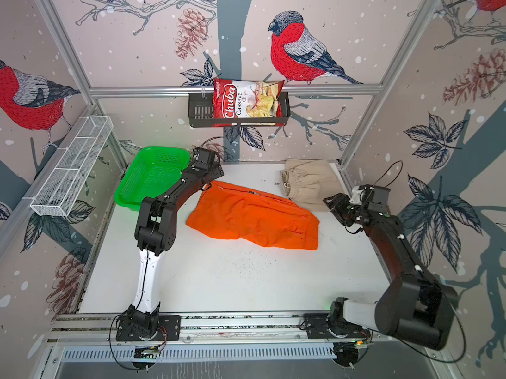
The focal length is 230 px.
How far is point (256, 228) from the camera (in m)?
0.979
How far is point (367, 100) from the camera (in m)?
0.997
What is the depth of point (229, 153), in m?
1.237
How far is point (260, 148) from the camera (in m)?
1.228
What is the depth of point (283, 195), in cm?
108.9
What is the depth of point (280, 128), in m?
1.128
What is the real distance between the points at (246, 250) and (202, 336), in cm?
33.1
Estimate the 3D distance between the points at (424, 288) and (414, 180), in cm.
51.7
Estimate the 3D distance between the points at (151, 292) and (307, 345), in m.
0.517
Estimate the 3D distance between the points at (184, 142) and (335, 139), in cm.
77.1
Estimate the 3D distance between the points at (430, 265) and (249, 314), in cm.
62.1
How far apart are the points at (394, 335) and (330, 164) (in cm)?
93.1
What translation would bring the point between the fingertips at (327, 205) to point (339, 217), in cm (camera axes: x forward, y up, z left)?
-9.5, -3.1, 0.3
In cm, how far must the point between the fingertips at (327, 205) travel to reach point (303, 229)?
14.6
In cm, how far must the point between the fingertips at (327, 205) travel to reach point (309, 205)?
16.5
